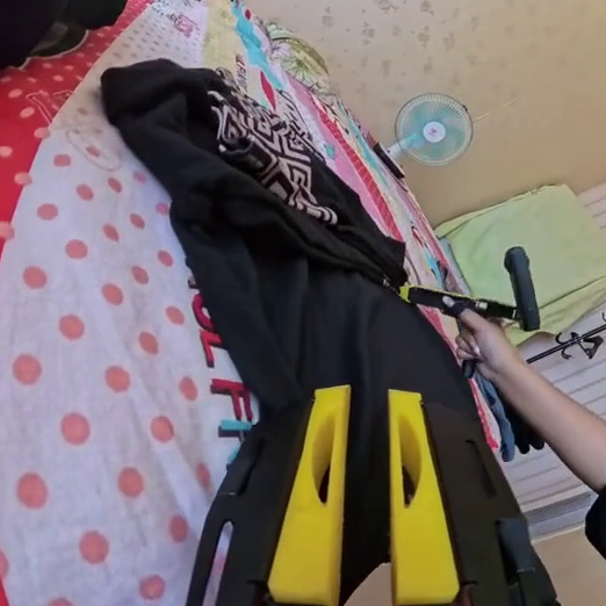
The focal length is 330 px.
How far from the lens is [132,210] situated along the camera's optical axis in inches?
6.22

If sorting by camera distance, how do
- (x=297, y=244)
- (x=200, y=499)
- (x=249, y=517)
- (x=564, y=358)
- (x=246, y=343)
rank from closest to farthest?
1. (x=249, y=517)
2. (x=200, y=499)
3. (x=246, y=343)
4. (x=297, y=244)
5. (x=564, y=358)

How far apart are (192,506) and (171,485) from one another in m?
0.011

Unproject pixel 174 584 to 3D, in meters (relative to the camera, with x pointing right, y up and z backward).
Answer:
(-0.048, -0.085, -0.077)

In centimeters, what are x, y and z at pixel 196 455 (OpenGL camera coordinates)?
(-4.3, -5.5, -11.4)

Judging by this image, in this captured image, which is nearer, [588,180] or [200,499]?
[200,499]

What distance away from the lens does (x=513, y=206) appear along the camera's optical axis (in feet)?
6.627

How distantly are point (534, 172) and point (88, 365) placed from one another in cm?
253.0

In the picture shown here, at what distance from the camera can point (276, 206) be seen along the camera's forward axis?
0.190 metres

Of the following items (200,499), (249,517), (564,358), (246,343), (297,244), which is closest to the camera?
(249,517)

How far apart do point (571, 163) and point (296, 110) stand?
2.158m

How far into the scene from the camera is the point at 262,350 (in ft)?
0.525

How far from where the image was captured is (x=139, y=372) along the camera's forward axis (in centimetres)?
11.5

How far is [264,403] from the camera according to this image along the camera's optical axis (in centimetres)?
15.5

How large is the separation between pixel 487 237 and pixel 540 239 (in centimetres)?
37.8

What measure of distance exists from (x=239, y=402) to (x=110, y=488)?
7.3 cm

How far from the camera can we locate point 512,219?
200.8cm

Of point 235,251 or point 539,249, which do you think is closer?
point 235,251

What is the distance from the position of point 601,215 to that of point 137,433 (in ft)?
9.653

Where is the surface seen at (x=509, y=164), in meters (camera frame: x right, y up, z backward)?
(1.231, 0.977, -1.788)

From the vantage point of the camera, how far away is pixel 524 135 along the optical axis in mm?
1575

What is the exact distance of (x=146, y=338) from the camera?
4.96 inches

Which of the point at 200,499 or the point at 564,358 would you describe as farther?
the point at 564,358
